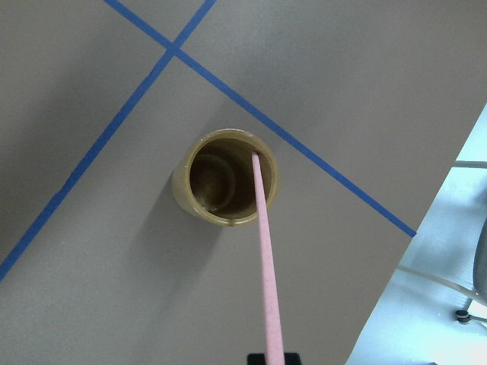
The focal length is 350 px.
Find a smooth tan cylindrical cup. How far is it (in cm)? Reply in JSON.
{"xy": [211, 182], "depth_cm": 40.9}
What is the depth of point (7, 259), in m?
0.36
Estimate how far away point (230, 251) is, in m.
0.42
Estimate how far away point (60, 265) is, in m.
0.37
